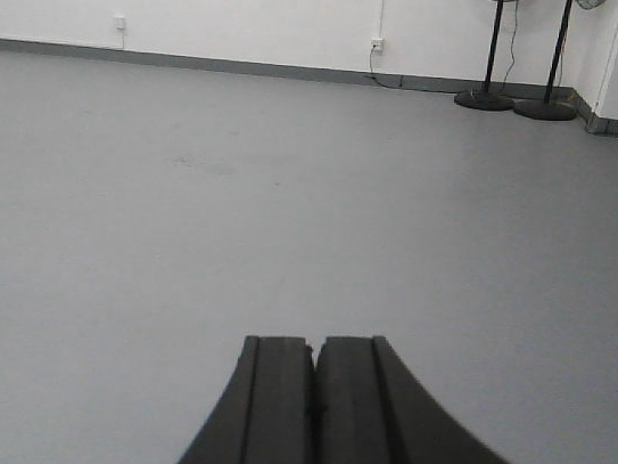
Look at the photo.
**Depth reading at the point at (192, 274)? No need to be exact. Write numbers in words.**
One hundred seventy-five centimetres

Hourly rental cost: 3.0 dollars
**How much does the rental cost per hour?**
3.0 dollars

**What's the range from the camera to the point at (97, 121)? No need to be exact. Write numbers in words.**
Three hundred eight centimetres

**For this image, is the camera closer to the point at (126, 48) or not, when compared with the point at (80, 146)?**
No

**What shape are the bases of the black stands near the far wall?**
Round and flat

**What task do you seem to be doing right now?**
No clear task; maybe moving across the room

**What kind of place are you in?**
I'm in a mostly empty indoor room with a smooth grey floor and white walls.

**which is nearer, the point at (9, 148) or the white wall near (236, 13)**
The point at (9, 148)

